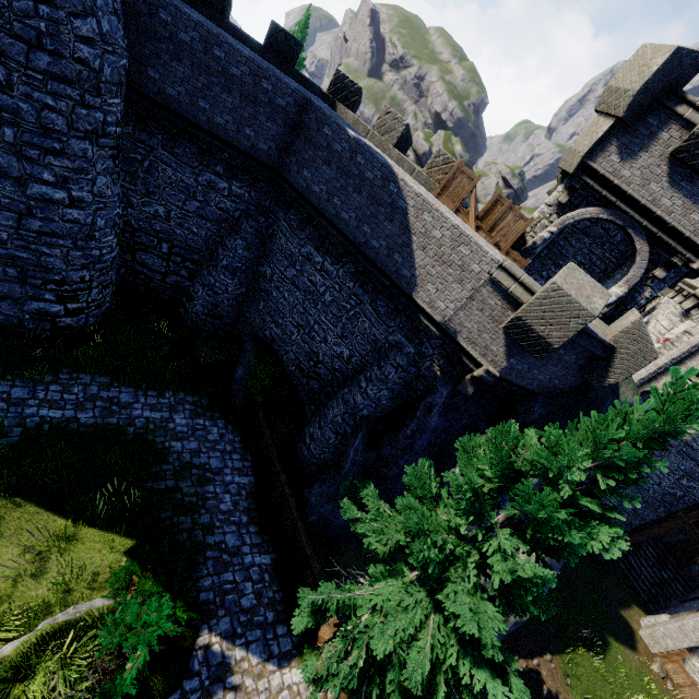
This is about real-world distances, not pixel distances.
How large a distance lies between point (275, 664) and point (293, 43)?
20429 millimetres

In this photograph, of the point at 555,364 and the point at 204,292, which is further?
the point at 204,292

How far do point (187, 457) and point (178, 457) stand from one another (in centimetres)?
28

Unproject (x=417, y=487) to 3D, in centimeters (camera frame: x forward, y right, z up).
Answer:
(809, 158, -320)

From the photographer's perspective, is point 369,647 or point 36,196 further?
point 36,196

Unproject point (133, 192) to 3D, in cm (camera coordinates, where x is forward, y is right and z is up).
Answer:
(1334, -824, 598)

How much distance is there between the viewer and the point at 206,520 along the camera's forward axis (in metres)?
10.4

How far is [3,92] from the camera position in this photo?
855 cm

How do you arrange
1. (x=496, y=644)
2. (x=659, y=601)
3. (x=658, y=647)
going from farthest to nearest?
(x=659, y=601)
(x=658, y=647)
(x=496, y=644)

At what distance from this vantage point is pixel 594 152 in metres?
11.4

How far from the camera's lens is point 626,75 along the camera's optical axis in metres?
10.6

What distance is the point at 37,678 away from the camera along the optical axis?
18.6ft

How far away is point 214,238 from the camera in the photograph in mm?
14883

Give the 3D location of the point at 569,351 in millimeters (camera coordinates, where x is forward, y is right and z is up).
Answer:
(10461, 6587, -49)

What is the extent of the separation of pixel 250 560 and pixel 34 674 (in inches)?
196

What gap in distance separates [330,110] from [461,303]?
7.79 meters

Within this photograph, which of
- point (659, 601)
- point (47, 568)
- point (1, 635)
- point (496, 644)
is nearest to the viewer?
point (496, 644)

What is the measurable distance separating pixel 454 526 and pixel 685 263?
1117 centimetres

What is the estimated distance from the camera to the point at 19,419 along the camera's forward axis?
10203 millimetres

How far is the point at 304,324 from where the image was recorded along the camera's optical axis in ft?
48.6

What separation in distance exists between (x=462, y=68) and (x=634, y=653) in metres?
101

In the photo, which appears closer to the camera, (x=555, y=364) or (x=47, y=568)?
(x=47, y=568)

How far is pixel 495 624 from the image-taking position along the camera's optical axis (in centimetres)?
636
